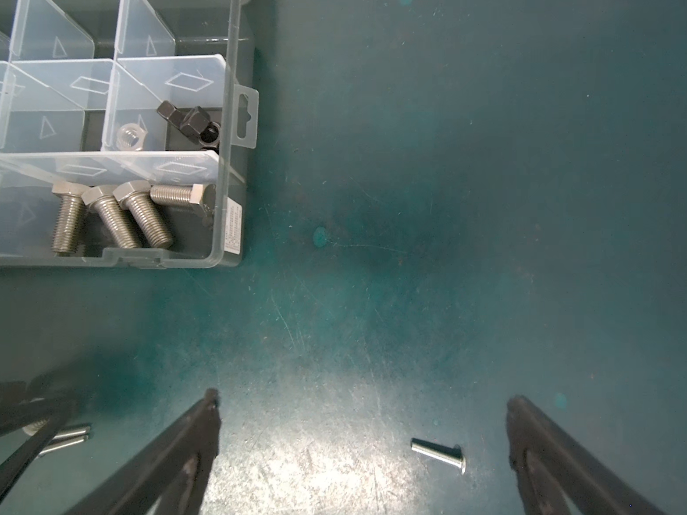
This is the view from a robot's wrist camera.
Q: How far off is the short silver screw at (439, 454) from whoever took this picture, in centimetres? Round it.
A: 21
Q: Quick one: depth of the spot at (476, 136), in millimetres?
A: 240
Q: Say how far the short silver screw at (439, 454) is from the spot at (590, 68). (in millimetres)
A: 323
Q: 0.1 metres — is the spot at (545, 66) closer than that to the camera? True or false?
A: False
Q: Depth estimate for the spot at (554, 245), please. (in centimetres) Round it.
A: 22
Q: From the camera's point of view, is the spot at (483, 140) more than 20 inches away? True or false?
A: False
